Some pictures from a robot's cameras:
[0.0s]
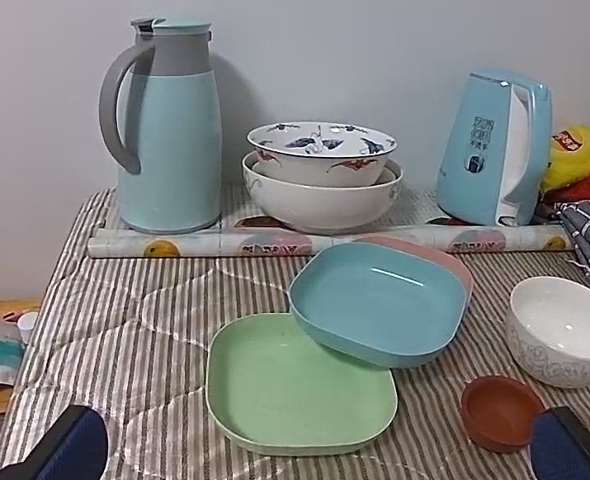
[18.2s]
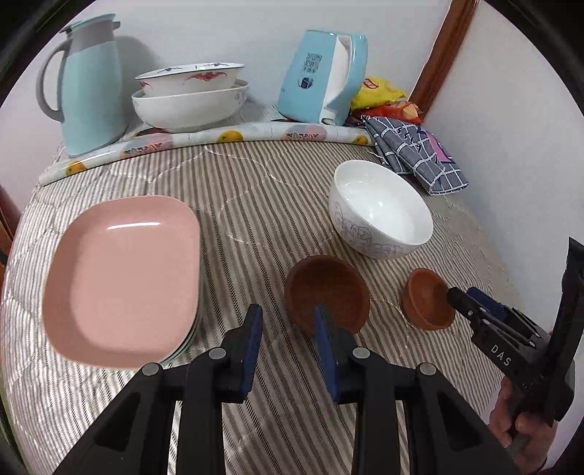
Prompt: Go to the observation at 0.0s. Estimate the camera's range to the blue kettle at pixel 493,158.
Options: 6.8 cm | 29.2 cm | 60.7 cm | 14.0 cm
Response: 60.7 cm

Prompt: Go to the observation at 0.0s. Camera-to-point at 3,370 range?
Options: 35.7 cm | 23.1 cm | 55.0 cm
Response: 55.0 cm

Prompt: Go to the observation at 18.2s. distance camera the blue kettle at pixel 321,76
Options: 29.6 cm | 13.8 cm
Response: 29.6 cm

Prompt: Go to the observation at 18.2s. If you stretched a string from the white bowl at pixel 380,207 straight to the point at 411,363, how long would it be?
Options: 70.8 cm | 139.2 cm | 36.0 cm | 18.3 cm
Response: 18.3 cm

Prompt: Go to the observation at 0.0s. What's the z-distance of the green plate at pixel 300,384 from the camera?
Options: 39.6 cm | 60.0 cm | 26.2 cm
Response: 39.6 cm

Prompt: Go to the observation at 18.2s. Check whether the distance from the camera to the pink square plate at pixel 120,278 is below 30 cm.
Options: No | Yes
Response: Yes

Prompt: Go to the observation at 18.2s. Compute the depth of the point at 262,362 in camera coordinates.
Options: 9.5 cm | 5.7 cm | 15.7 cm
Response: 15.7 cm

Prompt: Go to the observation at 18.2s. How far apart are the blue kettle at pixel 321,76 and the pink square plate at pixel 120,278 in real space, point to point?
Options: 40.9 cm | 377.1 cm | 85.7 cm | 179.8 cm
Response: 40.9 cm

